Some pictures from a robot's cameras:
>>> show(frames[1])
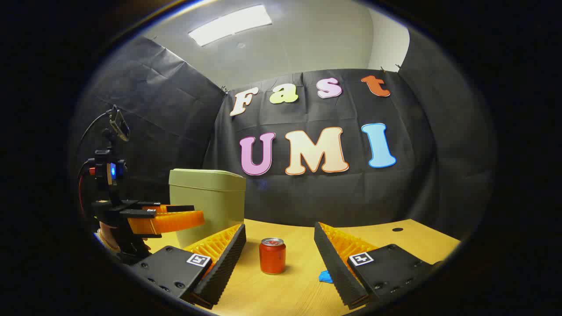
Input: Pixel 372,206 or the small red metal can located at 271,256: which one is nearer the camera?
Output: The small red metal can located at 271,256.
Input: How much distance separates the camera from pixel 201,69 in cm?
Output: 134.5 centimeters.
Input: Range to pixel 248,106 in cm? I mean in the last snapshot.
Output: 118.1 centimeters.
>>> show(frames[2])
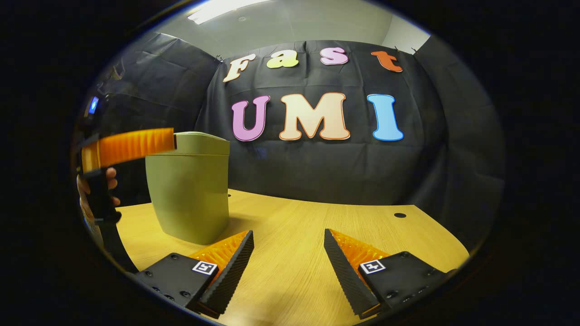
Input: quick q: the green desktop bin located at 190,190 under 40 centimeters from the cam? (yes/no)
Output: Yes.
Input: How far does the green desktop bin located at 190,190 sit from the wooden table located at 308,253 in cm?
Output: 31.8 centimeters.
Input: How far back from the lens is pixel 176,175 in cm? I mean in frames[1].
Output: 31.0 centimeters.
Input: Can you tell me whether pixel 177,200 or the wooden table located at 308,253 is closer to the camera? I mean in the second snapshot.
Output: Pixel 177,200.
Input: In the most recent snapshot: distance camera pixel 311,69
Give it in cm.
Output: 72.2 centimeters.
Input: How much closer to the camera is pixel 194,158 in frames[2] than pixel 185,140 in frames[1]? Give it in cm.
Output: 66.3 centimeters.
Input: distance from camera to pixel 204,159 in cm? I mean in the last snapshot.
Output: 27.7 centimeters.
